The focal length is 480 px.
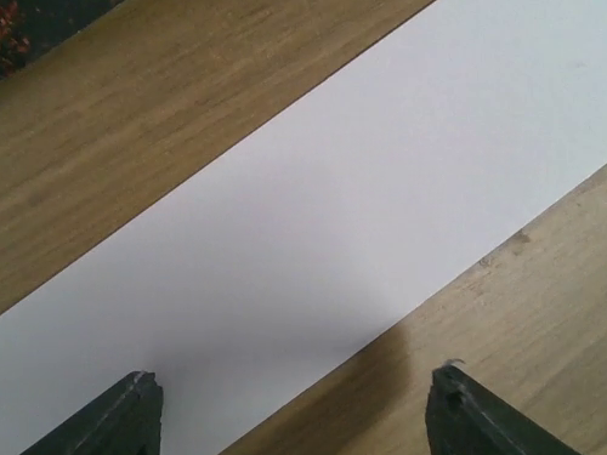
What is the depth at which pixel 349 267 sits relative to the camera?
0.10 metres

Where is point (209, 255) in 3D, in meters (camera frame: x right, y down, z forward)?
(-0.019, 0.006, 0.095)

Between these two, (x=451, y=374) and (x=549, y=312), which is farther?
(x=549, y=312)

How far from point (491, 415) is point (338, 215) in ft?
0.15

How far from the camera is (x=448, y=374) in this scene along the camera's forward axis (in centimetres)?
8.8

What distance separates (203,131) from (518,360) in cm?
8.6

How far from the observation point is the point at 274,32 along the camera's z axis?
3.59 inches

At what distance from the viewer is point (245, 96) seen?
9.2 centimetres

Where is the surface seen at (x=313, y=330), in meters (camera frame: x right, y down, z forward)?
(0.002, 0.022, 0.100)

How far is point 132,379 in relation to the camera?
0.09 meters

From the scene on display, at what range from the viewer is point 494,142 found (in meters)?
0.10

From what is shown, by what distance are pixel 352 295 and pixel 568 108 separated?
6.2 cm

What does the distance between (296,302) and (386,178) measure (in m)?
0.03

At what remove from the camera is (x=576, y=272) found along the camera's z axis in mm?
109

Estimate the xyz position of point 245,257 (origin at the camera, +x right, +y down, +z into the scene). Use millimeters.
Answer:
(-12, 6, 96)

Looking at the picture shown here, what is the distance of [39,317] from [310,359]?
2.16 inches

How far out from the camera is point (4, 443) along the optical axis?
3.63 inches

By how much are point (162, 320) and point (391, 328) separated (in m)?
0.05

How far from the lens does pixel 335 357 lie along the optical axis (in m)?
0.10
